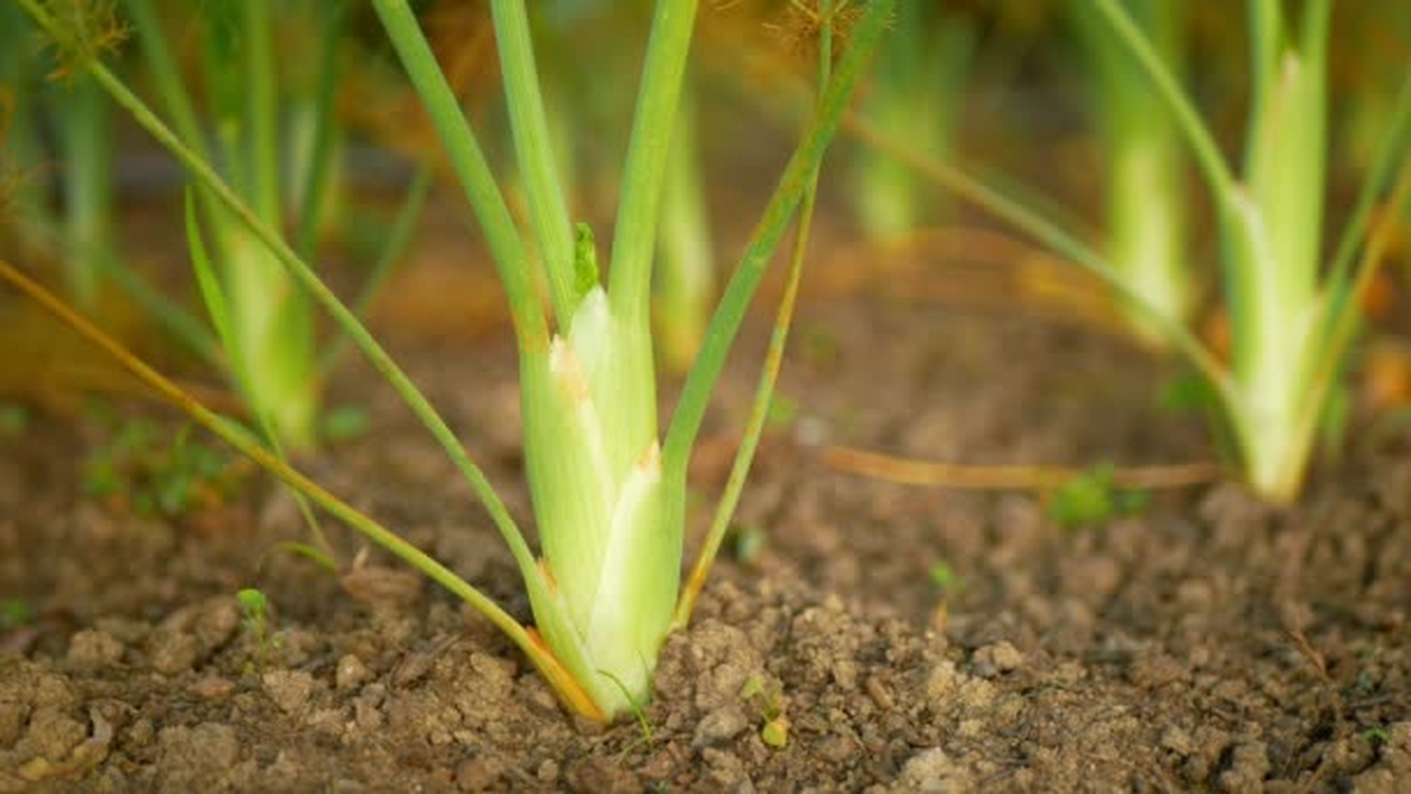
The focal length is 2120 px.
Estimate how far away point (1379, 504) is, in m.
0.63
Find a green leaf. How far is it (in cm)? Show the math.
Location: (1094, 500)
Edge pixels: (1050, 504), (1145, 493)
Apparent size = sqrt((1145 - 1050)^2 + (504 - 493)^2) = 96 px
Physical size: about 3.0 cm
Distance from the camera = focal length * physical size / apparent size = 2120 * 3.0 / 96 = 66.2 cm
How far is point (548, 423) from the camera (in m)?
0.50
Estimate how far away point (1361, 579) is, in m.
0.60
